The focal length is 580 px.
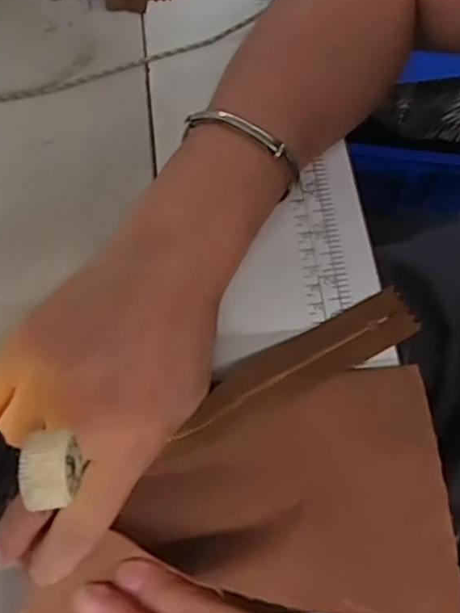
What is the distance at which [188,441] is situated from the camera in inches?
11.16

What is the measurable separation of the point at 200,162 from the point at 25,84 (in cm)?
15.0

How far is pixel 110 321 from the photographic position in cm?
23.6

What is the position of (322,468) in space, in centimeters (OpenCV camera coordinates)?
(4.2, 7.3, 27.6)

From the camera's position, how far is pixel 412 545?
0.250 m

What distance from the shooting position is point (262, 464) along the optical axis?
10.96 inches

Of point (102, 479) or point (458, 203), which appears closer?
point (102, 479)

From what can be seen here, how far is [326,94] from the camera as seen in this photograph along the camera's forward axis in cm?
28.3

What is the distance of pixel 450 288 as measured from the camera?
466 mm

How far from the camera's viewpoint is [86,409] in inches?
8.88

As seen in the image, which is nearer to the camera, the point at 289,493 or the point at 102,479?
the point at 102,479

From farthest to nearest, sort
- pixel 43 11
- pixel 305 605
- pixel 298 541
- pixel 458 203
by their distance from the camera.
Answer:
pixel 458 203 → pixel 43 11 → pixel 298 541 → pixel 305 605

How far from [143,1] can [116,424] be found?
0.889 ft

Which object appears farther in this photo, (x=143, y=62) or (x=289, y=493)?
(x=143, y=62)

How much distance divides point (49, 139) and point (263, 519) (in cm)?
23.0

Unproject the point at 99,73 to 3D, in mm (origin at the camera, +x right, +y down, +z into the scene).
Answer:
(-79, -142, 339)

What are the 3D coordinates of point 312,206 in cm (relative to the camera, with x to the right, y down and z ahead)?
(4.6, -5.6, 31.7)

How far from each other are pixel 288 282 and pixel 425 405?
90 millimetres

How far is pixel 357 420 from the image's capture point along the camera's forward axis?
283 millimetres

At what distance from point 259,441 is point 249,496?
0.95 inches

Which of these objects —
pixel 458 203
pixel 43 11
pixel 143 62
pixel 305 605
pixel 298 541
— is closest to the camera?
pixel 305 605

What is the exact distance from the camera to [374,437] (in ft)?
0.916
